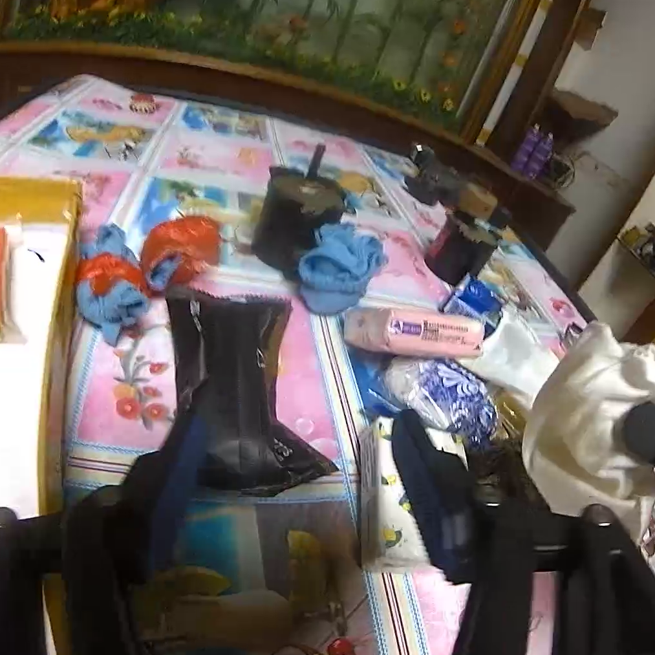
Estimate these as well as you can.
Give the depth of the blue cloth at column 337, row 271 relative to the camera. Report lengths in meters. 0.256
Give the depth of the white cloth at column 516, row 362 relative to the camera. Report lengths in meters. 0.259
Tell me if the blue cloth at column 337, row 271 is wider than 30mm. Yes.
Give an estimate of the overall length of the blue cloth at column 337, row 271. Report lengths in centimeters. 6.3
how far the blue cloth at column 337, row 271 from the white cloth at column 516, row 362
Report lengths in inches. 5.9
